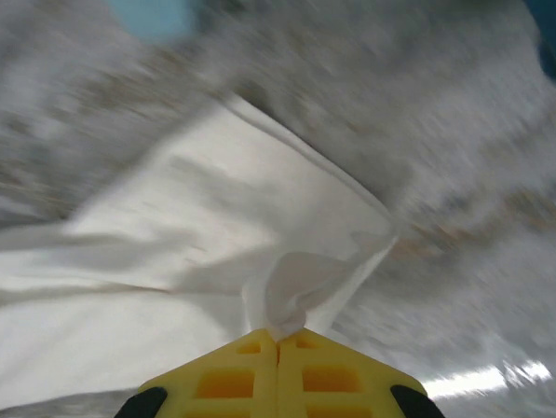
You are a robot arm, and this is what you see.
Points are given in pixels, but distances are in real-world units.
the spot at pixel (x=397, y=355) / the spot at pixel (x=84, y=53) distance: 30 centimeters
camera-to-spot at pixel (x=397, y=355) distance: 21 centimeters
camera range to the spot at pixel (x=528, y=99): 17 centimeters
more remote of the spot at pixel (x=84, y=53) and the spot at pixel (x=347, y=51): The spot at pixel (x=84, y=53)
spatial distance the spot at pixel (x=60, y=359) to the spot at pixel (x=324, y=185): 27 centimeters
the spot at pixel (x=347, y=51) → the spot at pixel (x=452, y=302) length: 15 centimeters
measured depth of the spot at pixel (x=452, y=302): 20 centimeters
